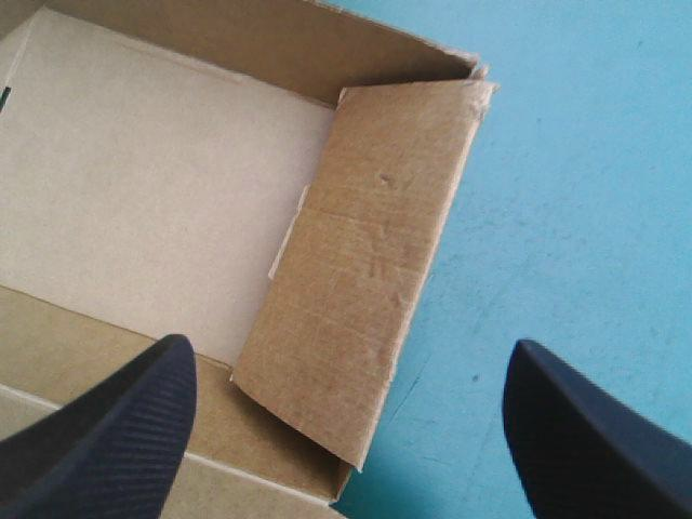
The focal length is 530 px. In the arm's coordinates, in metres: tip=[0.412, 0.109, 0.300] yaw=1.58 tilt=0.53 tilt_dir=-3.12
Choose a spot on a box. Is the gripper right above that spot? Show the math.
Box: pixel (198, 150)
Spot straight below the gripper: (347, 352)
Error right in the picture ≈ -0.098 m
Error up in the picture ≈ 0.122 m
Picture right, in the arm's axes = (cos(yaw), sin(yaw)) = (cos(1.58), sin(1.58)) = (-0.009, 1.000)
Picture up, in the arm's axes = (-sin(yaw), cos(yaw)) = (-1.000, -0.009)
Move = error right * picture right + error up * picture up = -0.098 * (-0.009, 1.000) + 0.122 * (-1.000, -0.009) = (-0.121, -0.099) m
Goal = tip + move = (0.412, 0.109) + (-0.121, -0.099) = (0.291, 0.010) m
Length of the move = sqrt((-0.121)^2 + (-0.099)^2) = 0.156 m
Lined up (within 0.02 m)? 0.156 >= 0.02, so no
